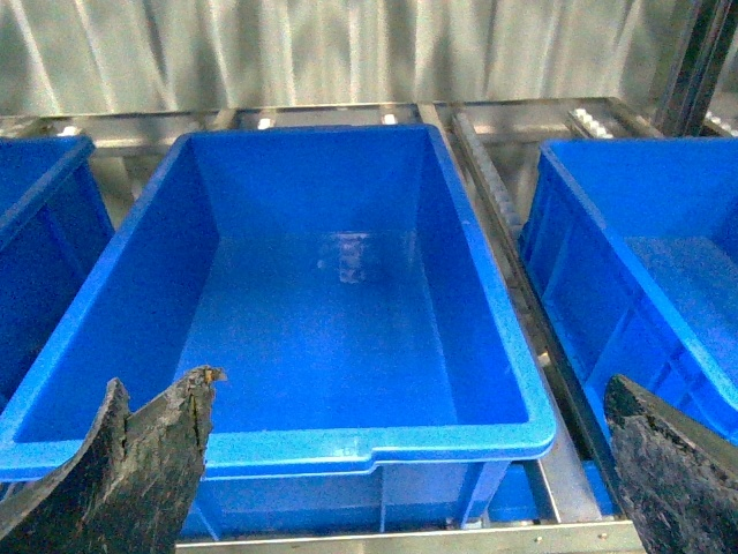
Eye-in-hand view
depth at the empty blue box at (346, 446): 27.1 cm
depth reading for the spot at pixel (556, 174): 54.1 cm
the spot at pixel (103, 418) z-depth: 7.3 cm
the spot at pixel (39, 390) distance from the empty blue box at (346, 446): 20.8 cm
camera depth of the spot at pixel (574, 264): 50.5 cm
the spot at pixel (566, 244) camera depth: 51.2 cm
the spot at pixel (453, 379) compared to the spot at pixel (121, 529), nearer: the spot at pixel (121, 529)
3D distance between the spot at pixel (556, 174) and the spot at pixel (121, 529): 56.2 cm
